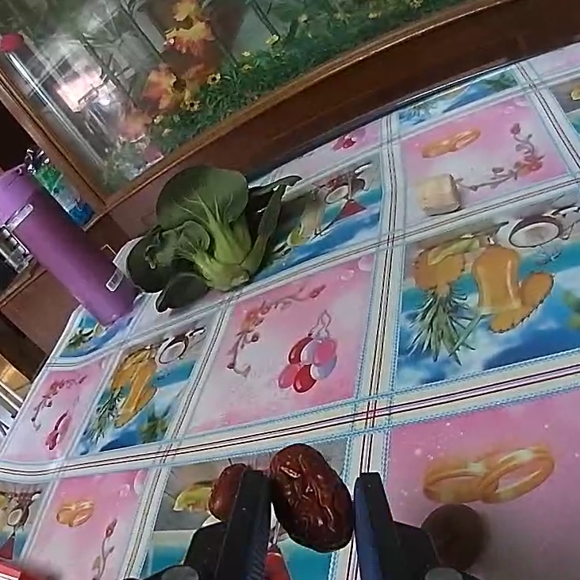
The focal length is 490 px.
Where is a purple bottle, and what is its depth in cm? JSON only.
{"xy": [14, 200], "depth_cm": 43.1}
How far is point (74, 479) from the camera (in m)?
0.349
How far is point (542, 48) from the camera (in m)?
0.875
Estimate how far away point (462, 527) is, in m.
0.156
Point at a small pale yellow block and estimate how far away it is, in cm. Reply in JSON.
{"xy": [437, 193], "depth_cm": 30.5}
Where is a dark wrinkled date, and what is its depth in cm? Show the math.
Position in the image: (309, 497)
Edges: (306, 445), (317, 550)
Size in pixels = sqrt((317 - 306)^2 + (550 - 445)^2) = 106 px
Physical size: about 2.7 cm
Depth = focal length * physical size / size in pixels = 490 * 2.7 / 106 = 12.5 cm
